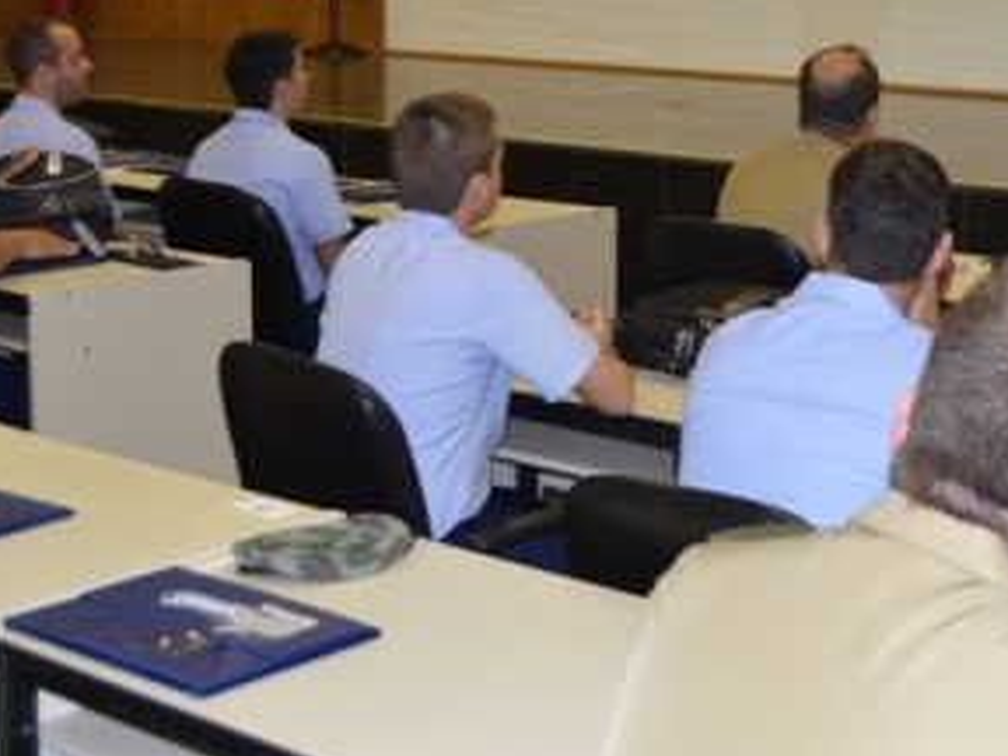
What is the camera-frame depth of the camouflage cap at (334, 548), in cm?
233.6
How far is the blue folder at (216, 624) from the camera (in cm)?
211.9
